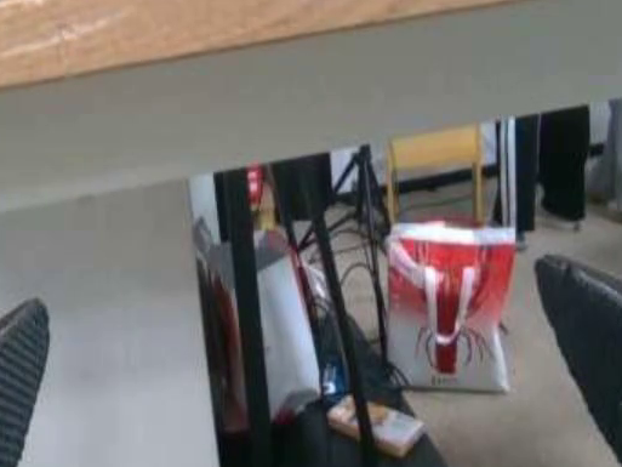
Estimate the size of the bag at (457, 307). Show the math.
True size ≈ 26.3 cm
Edge pixels: (388, 304), (501, 309)
Apparent size = √((501 − 388)² + (309 − 304)²) = 113 px
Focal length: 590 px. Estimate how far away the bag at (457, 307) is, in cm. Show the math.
Depth = focal length × true size / apparent size = 590 × 26.3 / 113 = 137.3 cm
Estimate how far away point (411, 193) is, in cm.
302.4
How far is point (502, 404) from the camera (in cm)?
140.9
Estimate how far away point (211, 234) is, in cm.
130.2
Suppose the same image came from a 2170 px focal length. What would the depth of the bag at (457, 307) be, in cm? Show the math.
Depth = focal length × true size / apparent size = 2170 × 26.3 / 113 = 505.1 cm
